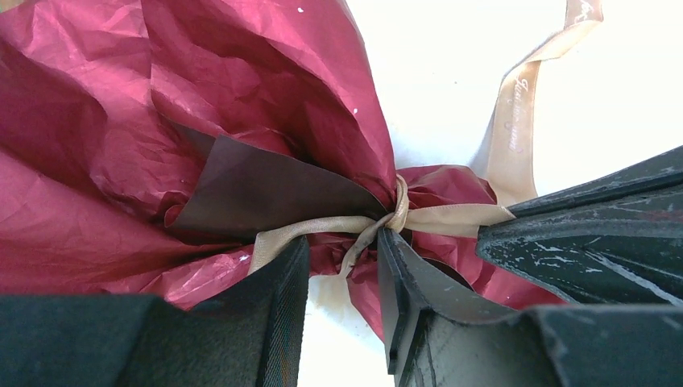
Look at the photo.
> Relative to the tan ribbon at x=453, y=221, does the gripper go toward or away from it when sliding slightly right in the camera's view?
toward
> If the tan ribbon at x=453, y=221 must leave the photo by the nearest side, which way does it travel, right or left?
right
